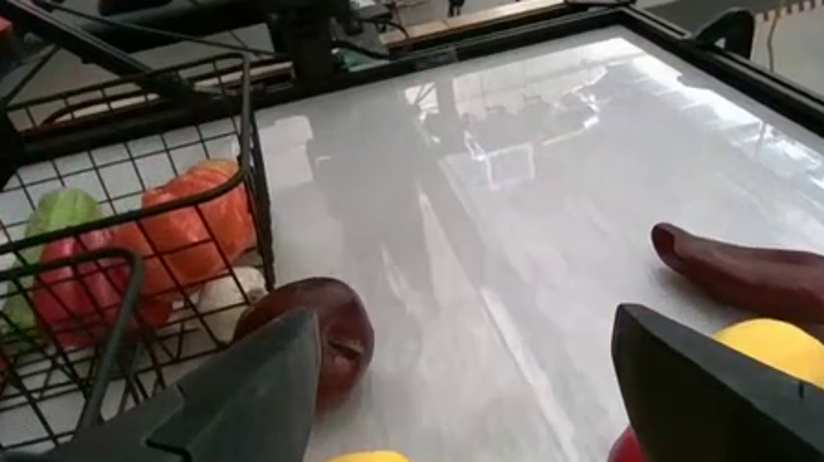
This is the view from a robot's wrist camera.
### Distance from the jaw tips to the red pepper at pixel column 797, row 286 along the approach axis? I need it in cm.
Still 17.5 centimeters.

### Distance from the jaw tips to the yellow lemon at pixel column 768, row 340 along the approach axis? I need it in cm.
Still 13.1 centimeters.

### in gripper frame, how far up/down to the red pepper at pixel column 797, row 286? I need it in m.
The gripper's vertical error to the red pepper at pixel column 797, row 286, expressed in its own frame, is 0.073 meters down.

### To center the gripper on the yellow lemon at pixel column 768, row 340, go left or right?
Right.

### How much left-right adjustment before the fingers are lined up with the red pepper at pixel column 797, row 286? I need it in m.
0.182 meters right to line up with the red pepper at pixel column 797, row 286.

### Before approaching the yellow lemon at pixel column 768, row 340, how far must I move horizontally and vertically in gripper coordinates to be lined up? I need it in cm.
To center the yellow lemon at pixel column 768, row 340 on the tool axis, the gripper moves 14.4 centimeters right and 7.8 centimeters down.

